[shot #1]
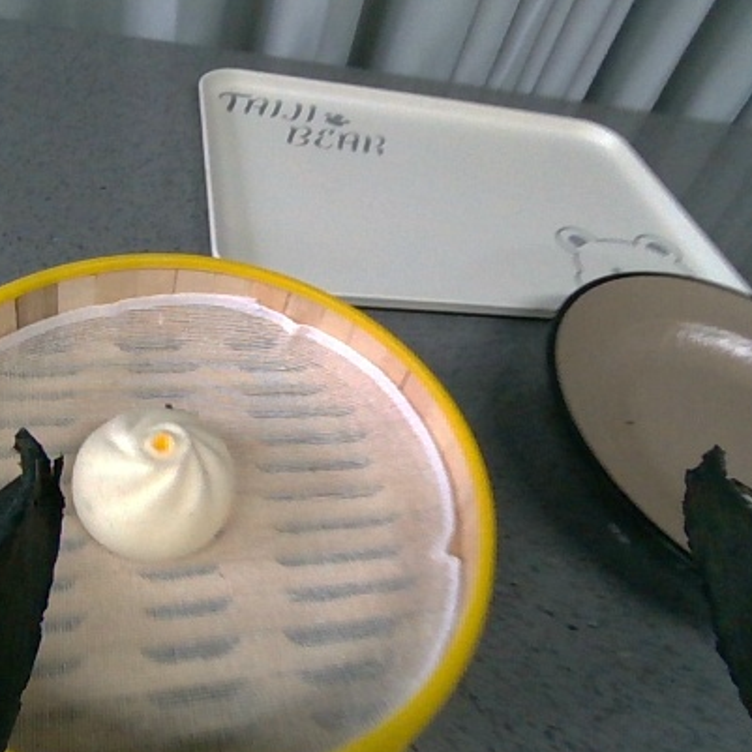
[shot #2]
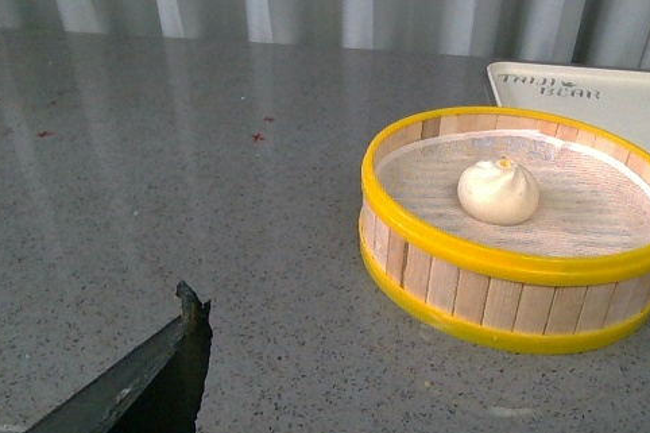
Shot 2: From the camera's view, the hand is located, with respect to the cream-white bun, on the left.
